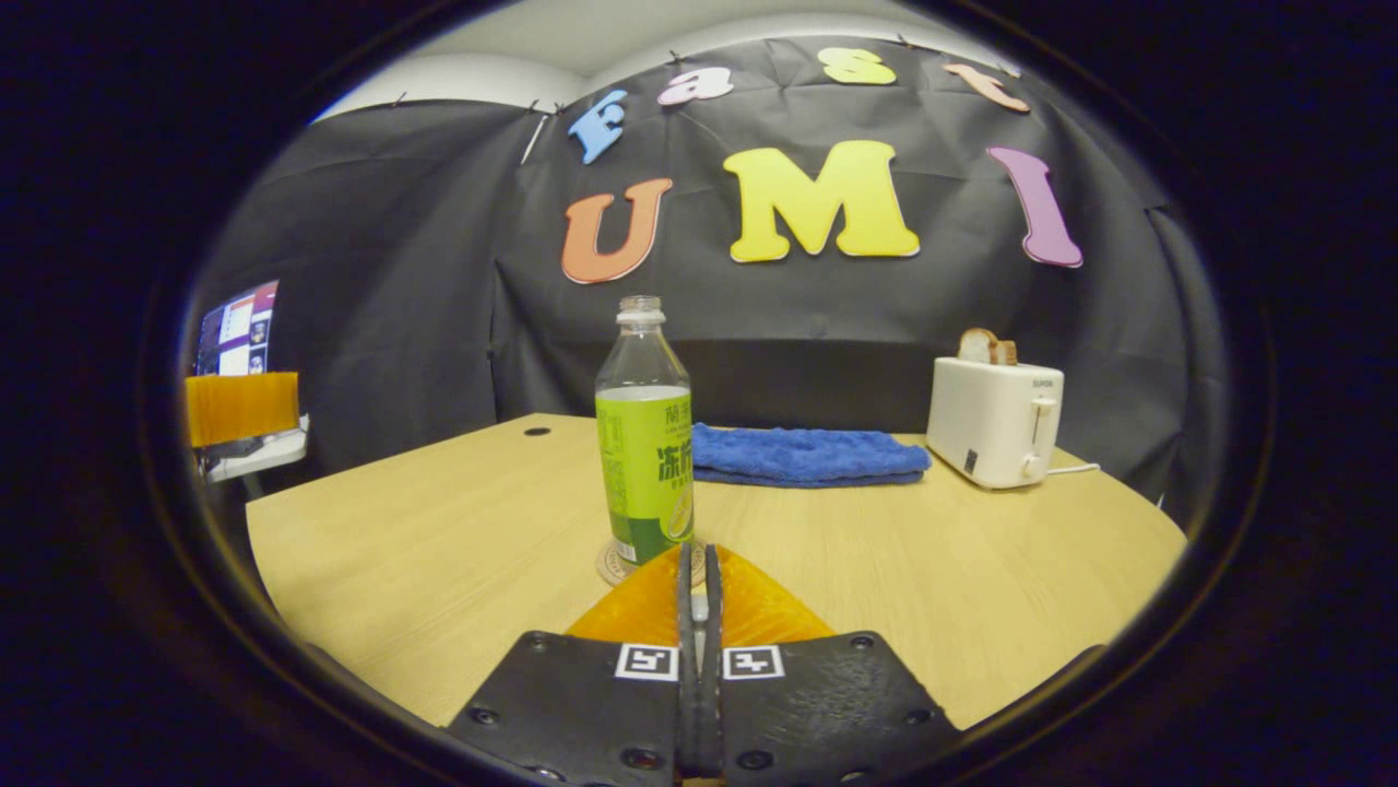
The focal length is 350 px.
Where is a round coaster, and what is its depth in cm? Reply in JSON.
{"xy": [614, 570], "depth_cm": 22.7}
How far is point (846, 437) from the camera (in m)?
0.485
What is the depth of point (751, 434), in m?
0.516
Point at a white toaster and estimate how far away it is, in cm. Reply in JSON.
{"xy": [997, 402], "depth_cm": 28.8}
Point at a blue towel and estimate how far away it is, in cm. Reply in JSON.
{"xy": [783, 457], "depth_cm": 44.4}
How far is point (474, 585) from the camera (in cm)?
19.0
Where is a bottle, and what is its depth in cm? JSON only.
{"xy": [642, 378], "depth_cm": 19.9}
